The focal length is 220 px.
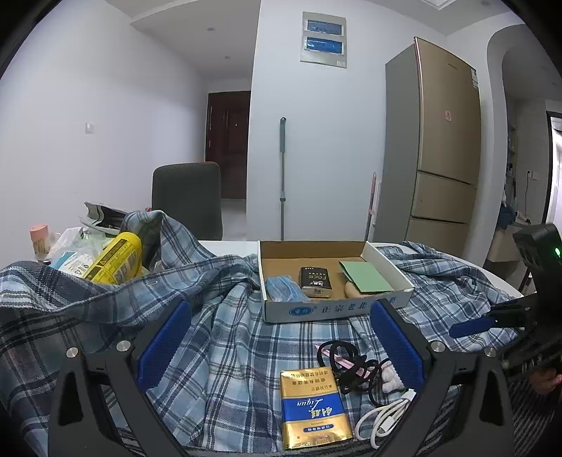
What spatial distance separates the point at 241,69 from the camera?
109.22 inches

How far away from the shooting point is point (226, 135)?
145.14 inches

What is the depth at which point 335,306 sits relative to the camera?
274 millimetres

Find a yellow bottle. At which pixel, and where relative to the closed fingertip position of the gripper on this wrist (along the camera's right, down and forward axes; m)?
(113, 260), offset (-0.188, -0.009, 0.059)

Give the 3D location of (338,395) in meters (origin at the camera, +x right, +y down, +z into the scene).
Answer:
(0.053, 0.146, 0.156)

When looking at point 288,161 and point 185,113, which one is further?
point 185,113

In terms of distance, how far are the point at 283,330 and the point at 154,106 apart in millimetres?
2704

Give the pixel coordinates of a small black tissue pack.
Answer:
[314,281]

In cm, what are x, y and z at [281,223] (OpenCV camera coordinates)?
(0.8, -10.1, 152.4)

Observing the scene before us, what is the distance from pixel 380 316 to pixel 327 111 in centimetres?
147.8

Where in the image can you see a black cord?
(351, 365)

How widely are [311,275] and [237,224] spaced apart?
2.776m

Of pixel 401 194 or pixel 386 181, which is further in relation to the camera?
pixel 386 181

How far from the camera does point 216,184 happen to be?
104.0 cm

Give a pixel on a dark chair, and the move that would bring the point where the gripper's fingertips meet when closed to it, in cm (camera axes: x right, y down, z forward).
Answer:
(187, 198), offset (-45.3, -22.2, 83.9)

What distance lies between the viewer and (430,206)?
3.163 feet

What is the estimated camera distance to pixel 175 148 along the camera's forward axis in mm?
2607

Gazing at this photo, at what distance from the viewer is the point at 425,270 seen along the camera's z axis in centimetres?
39.7

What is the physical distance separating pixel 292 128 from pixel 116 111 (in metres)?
1.594

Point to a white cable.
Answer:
(384, 418)

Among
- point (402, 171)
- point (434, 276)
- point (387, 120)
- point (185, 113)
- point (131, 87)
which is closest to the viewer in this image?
point (434, 276)

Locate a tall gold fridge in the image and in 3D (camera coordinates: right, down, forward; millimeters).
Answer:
[446, 141], at (889, -517, 819)

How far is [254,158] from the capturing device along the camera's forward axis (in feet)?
4.510
